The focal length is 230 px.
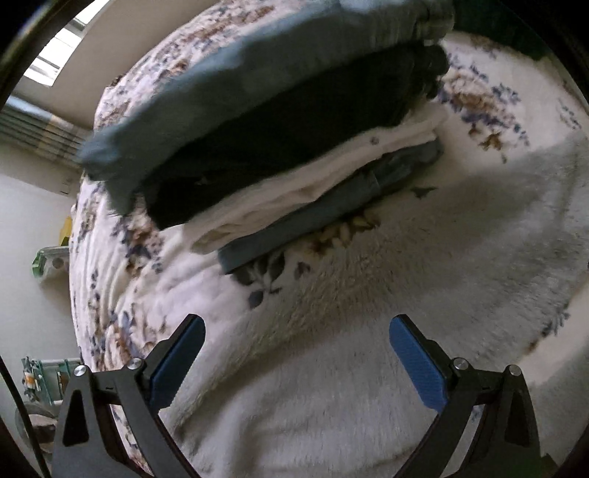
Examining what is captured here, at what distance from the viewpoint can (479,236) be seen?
198mm

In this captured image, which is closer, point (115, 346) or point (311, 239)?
point (311, 239)

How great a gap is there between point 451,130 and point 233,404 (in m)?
0.476

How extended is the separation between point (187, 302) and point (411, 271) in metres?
0.309

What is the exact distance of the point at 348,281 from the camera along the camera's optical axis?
25.0cm

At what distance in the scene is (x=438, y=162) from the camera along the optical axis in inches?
9.04

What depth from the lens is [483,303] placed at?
18.5 centimetres

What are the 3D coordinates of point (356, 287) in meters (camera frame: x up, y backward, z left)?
(-0.046, -0.246, -0.069)

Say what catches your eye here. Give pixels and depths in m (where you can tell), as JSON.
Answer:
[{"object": "window", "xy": [62, 48]}, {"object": "white floral fleece blanket", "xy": [331, 349], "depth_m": 0.237}, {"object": "curtain", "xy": [40, 128]}]

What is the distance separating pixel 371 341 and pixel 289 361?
0.322ft

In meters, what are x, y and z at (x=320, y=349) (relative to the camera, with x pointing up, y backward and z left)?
(-0.116, -0.240, -0.030)

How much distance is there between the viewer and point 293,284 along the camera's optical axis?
10.56 inches

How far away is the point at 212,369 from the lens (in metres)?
0.268

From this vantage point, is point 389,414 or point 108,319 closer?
point 389,414

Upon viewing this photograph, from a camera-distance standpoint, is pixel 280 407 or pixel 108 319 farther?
pixel 108 319

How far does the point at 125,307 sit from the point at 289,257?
384 mm

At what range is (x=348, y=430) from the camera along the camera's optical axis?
19.8cm

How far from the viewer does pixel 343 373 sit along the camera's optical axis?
227 millimetres
